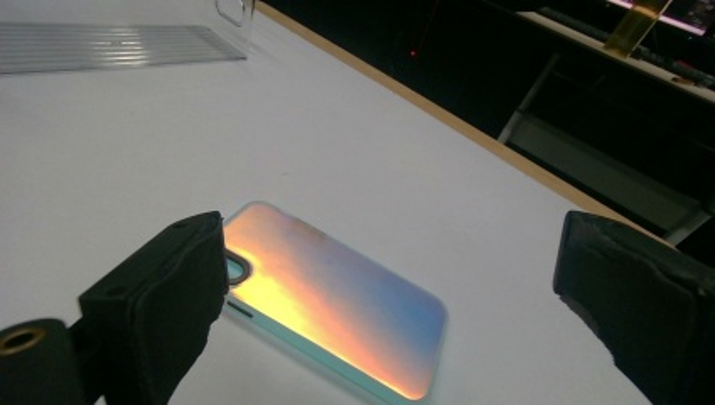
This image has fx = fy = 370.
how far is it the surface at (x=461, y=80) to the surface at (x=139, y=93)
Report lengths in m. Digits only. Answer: 1.665
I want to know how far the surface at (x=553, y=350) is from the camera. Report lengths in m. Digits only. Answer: 0.233
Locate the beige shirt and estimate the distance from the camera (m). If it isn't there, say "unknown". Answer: unknown
